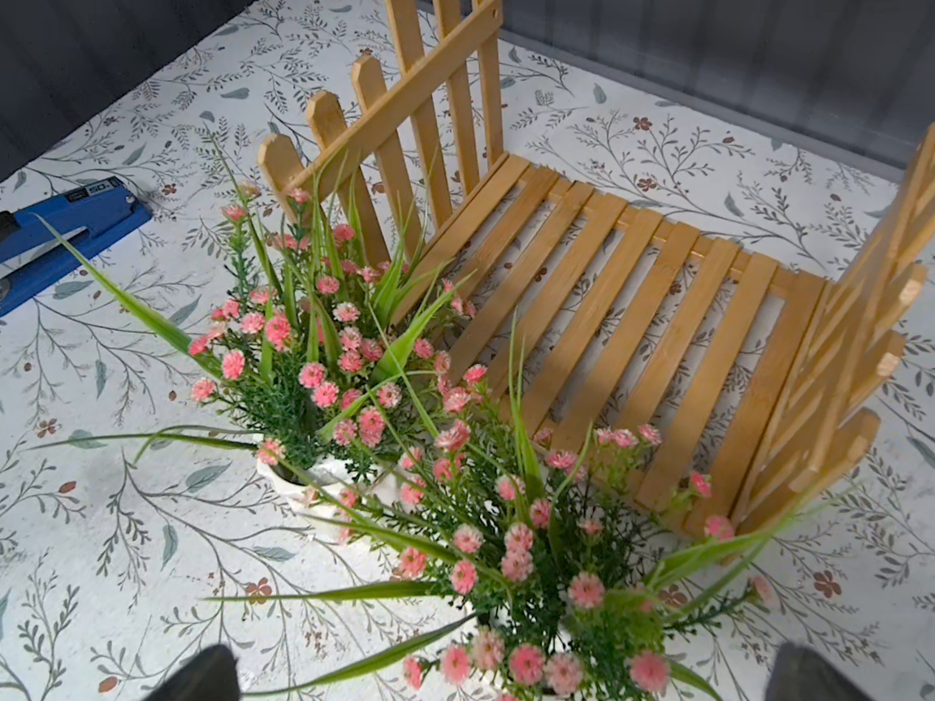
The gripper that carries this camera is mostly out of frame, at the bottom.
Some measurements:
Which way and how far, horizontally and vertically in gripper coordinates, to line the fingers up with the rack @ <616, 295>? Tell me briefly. You'd move 2.9 inches right and 1.9 inches down.
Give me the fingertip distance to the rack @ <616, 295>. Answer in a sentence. The gap from the gripper tips to the rack @ <616, 295> is around 13.5 inches.
